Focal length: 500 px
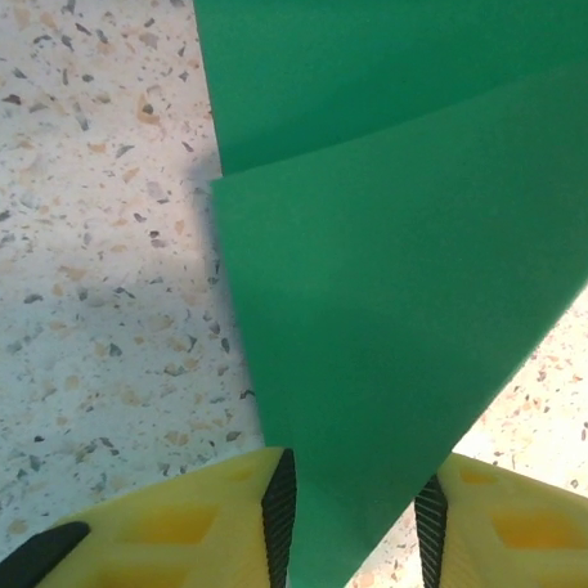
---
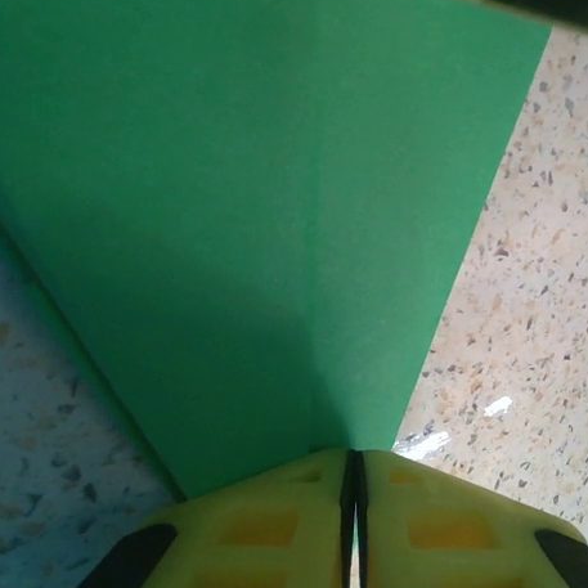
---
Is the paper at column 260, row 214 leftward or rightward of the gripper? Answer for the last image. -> left
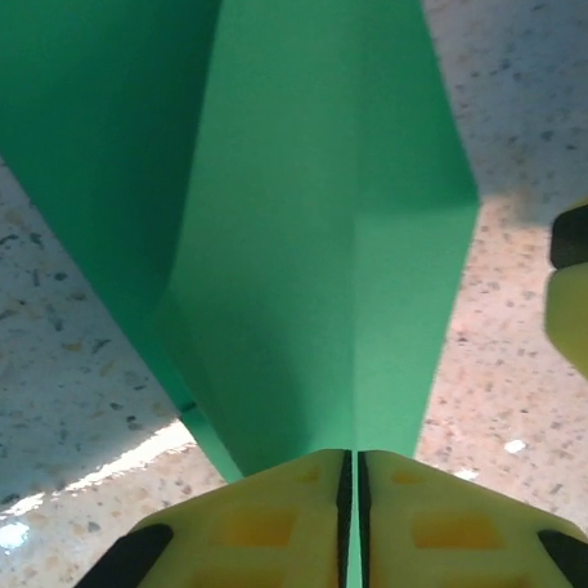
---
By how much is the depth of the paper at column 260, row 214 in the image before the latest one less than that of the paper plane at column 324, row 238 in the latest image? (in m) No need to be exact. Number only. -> 0.05
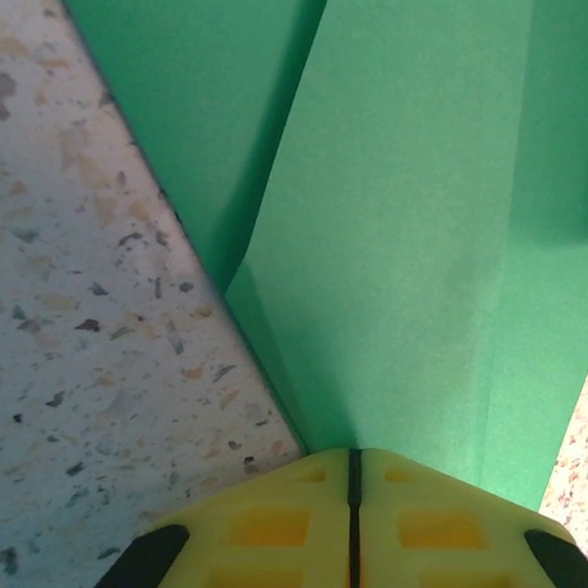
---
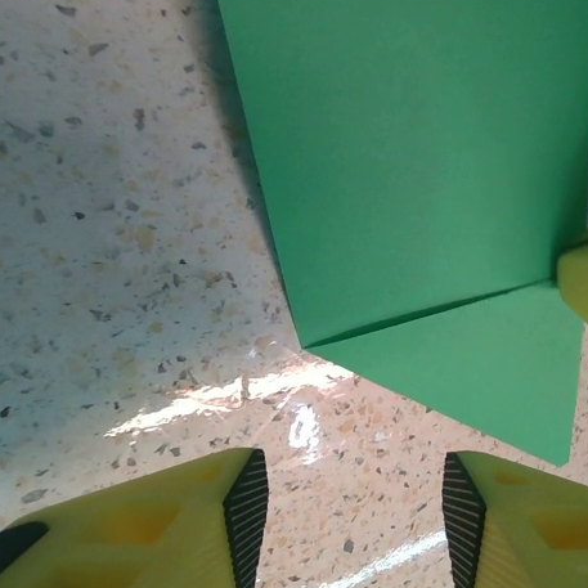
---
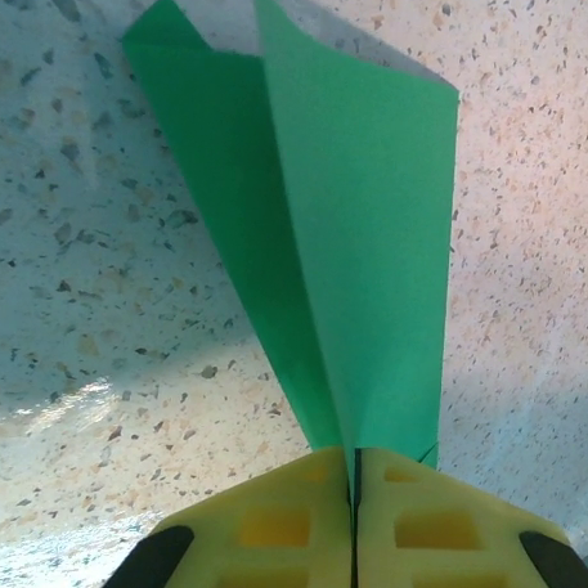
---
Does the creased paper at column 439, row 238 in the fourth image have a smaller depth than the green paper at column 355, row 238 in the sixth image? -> Yes
